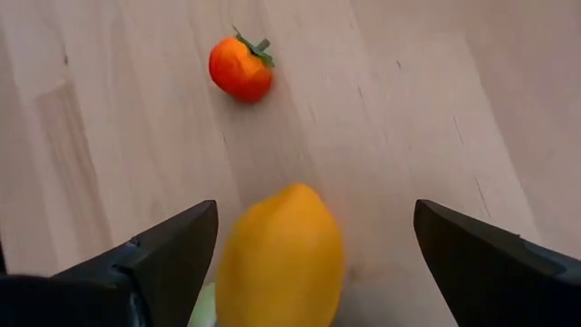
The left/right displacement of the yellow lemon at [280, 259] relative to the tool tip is 1.5 cm left.
